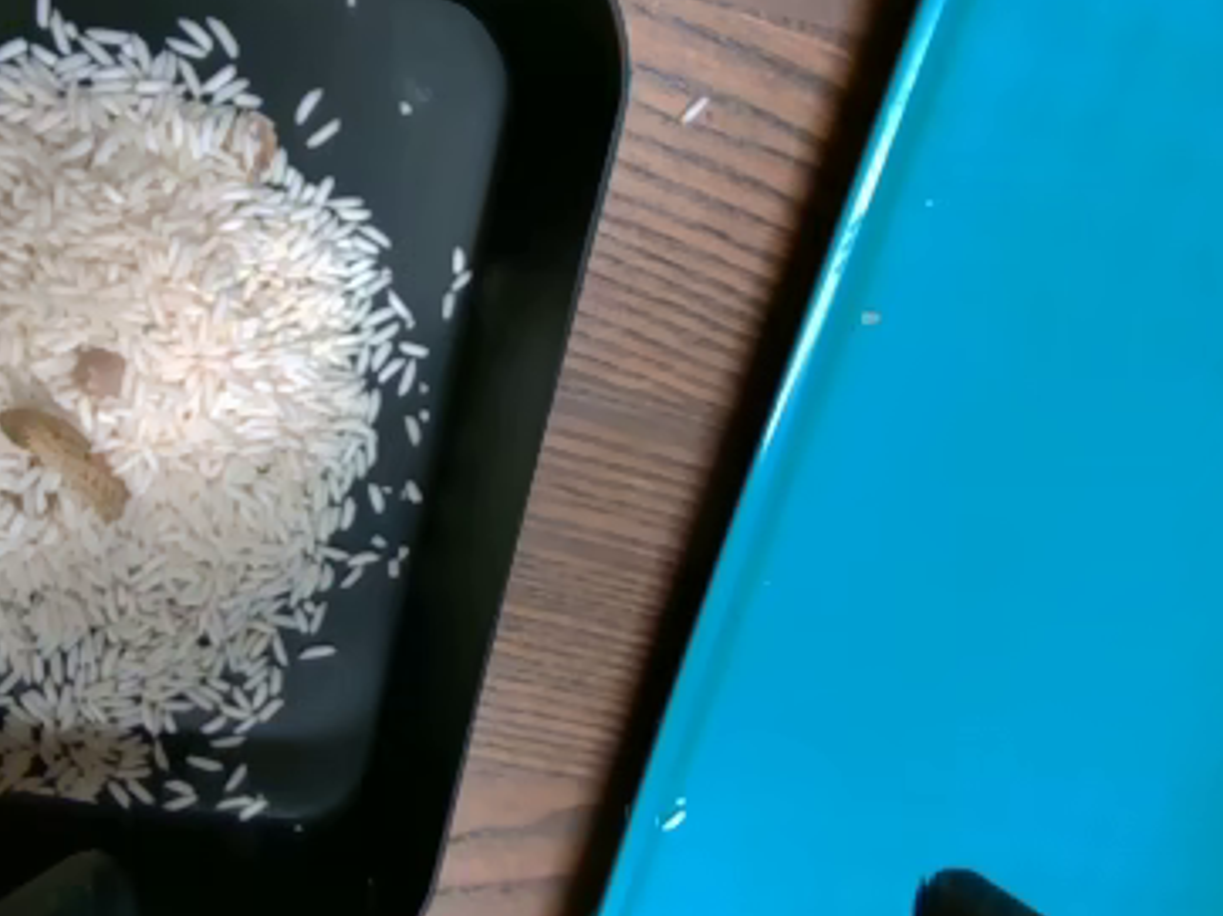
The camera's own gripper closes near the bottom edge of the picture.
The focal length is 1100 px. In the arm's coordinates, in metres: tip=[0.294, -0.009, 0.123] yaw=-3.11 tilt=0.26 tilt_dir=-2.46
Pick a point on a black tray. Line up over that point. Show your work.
Black tray: at (454, 589)
Where the gripper would land: (387, 502)
Error right in the picture ≈ 0.012 m
Error up in the picture ≈ -0.014 m
Picture right, in the arm's axes = (cos(yaw), sin(yaw)) = (cos(-3.11), sin(-3.11)) = (-1.000, -0.032)
Picture up, in the arm's axes = (-sin(yaw), cos(yaw)) = (0.032, -1.000)
Move = error right × picture right + error up × picture up = 0.012 × (-1.000, -0.032) + (-0.014) × (0.032, -1.000) = (-0.012, 0.014) m
Goal = tip + move = (0.294, -0.009) + (-0.012, 0.014) = (0.282, 0.005) m
Distance to move = √((-0.012)² + 0.014²) = 0.018 m
Lined up before moving (within 0.02 m)? 0.018 < 0.02, so yes
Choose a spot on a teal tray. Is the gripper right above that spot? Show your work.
Teal tray: at (1065, 420)
Where the gripper would land: (387, 502)
Error right in the picture ≈ 0.152 m
Error up in the picture ≈ 0.010 m
Picture right, in the arm's axes = (cos(yaw), sin(yaw)) = (cos(-3.11), sin(-3.11)) = (-1.000, -0.032)
Picture up, in the arm's axes = (-sin(yaw), cos(yaw)) = (0.032, -1.000)
Move = error right × picture right + error up × picture up = 0.152 × (-1.000, -0.032) + 0.010 × (0.032, -1.000) = (-0.152, -0.015) m
Goal = tip + move = (0.294, -0.009) + (-0.152, -0.015) = (0.142, -0.024) m
Distance to move = √((-0.152)² + (-0.015)²) = 0.153 m
Lined up (within 0.02 m)? 0.153 ≥ 0.02, so no
